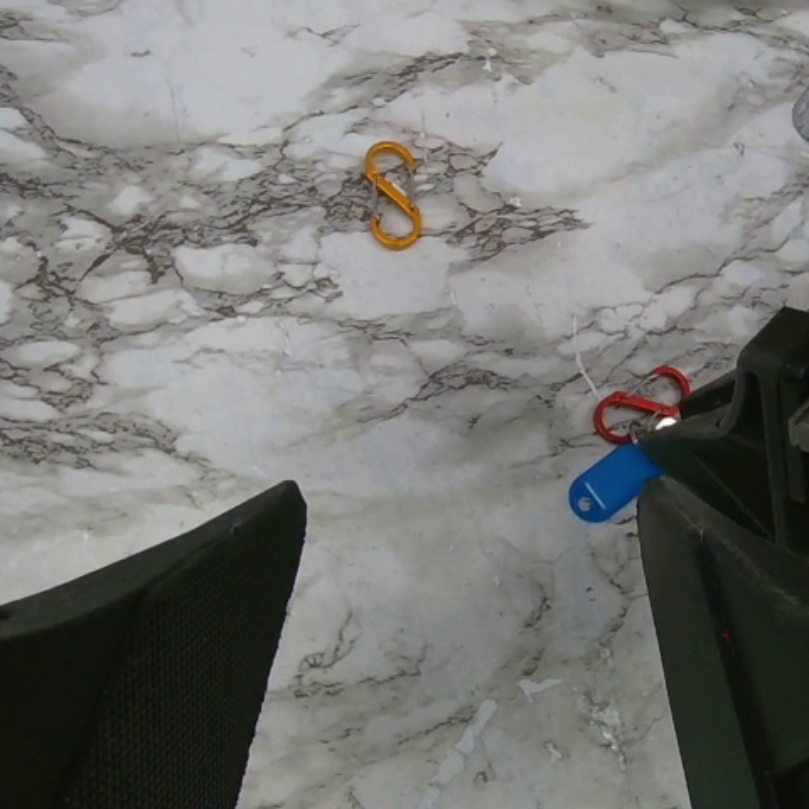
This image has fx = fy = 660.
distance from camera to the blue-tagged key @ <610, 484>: 28.8 centimetres
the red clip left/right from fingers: 6.2 centimetres right
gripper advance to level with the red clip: 11.4 centimetres
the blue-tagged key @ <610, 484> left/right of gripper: right
